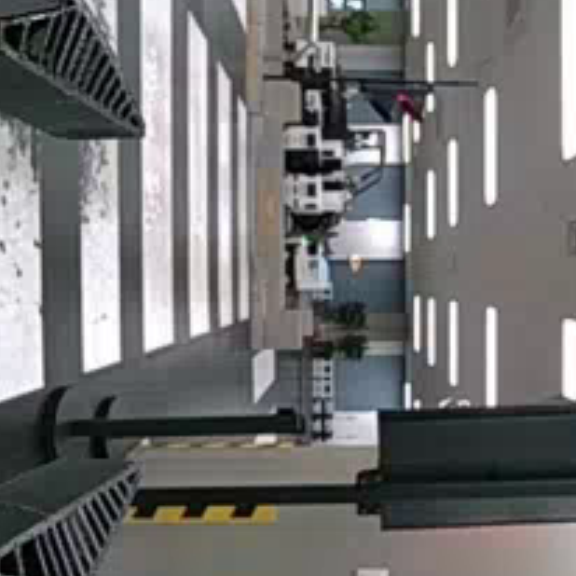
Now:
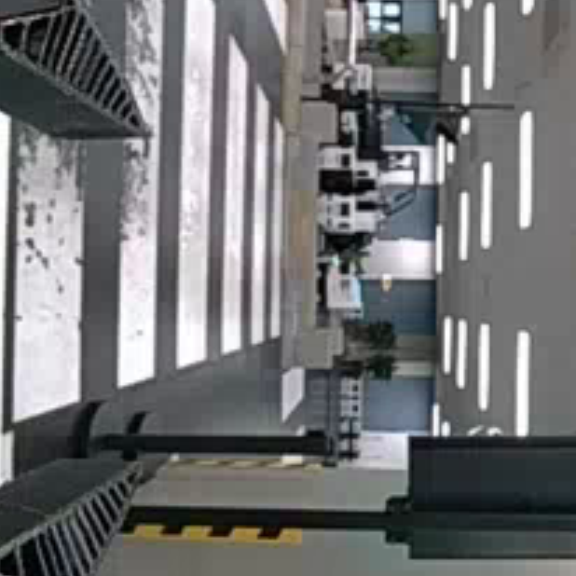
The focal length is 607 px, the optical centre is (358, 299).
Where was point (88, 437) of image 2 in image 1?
[54, 424]
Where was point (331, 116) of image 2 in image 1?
[295, 94]
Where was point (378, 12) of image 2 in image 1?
out of view
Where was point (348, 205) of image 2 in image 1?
[314, 185]
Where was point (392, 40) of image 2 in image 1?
[356, 17]
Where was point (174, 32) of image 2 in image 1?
[130, 8]
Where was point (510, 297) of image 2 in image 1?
[478, 275]
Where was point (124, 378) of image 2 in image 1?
[89, 363]
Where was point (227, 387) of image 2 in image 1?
[196, 369]
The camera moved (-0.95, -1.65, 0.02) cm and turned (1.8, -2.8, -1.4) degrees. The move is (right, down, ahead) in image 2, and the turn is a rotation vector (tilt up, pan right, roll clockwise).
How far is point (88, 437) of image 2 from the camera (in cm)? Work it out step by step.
Same point in image 1: (54, 424)
Lens distortion: small
Without the rotation = (54, 424) rotated by (-1.8, 2.8, 1.4) degrees = (85, 434)
Disparity in x = 85 - 88 = -3 px, too small to triangulate
Depth by eye: about 222.2 cm
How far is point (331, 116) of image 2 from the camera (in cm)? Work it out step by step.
Same point in image 1: (295, 94)
Lens distortion: small
Without the rotation = (295, 94) rotated by (-1.8, 2.8, 1.4) degrees = (330, 115)
Disparity in x = 330 - 331 = -1 px, too small to triangulate
Depth by eye: about 695.7 cm
